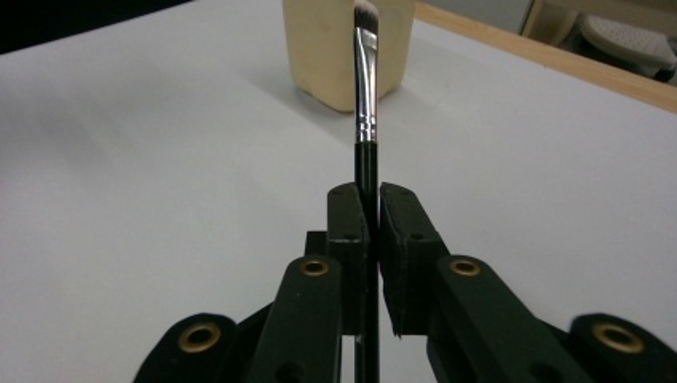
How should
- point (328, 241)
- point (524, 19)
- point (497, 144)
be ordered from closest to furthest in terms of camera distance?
point (328, 241), point (497, 144), point (524, 19)

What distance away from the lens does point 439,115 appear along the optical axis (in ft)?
0.943

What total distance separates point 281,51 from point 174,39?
0.422 ft

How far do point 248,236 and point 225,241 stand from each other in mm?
13

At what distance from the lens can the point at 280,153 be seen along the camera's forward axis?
10.14 inches

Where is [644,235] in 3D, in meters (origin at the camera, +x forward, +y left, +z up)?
(0.206, -0.184, -0.027)

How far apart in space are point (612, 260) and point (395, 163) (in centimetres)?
14.0

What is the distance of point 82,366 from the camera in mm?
161

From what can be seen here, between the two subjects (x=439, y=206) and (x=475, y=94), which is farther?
(x=475, y=94)

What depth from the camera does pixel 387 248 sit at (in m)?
0.083

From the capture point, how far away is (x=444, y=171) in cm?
24.4

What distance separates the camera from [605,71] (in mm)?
371

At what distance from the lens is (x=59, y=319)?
175 millimetres

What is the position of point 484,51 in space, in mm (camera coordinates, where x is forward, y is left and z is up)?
(361, -153, 146)

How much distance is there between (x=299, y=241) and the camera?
0.675 feet

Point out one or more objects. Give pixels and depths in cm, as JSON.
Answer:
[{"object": "makeup brush", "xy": [366, 88], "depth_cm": 9.2}]

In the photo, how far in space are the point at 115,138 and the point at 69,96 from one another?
0.088 meters

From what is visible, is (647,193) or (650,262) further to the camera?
(647,193)
